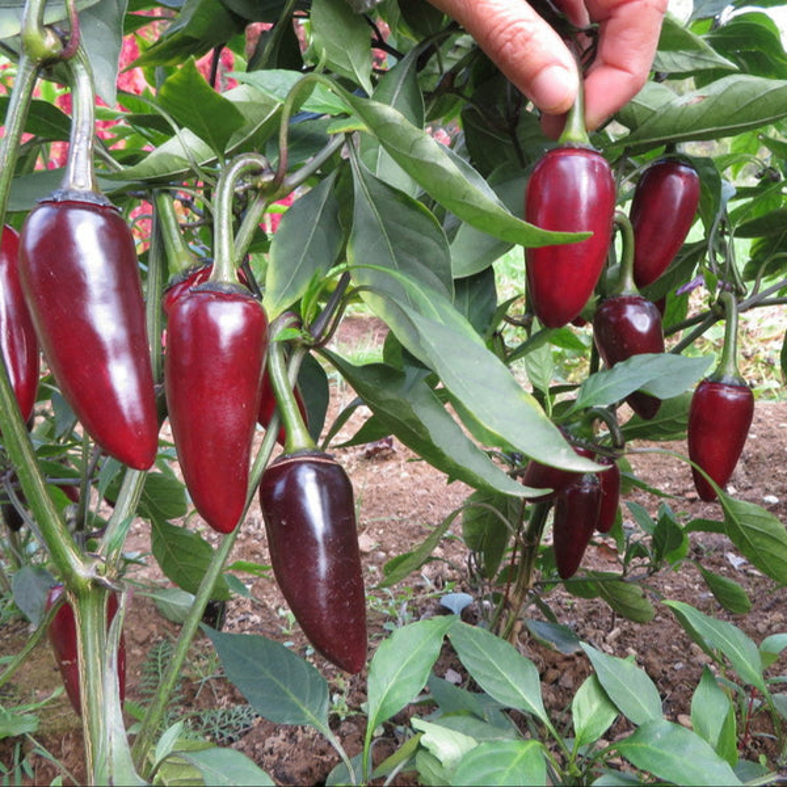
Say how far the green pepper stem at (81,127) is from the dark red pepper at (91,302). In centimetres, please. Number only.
5.2

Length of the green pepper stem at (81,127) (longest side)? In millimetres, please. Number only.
42

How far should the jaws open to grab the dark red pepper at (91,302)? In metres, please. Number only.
0.031

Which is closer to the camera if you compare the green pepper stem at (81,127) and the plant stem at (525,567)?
green pepper stem

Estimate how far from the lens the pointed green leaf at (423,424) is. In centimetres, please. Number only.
37.9

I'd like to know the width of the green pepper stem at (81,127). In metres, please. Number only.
0.007

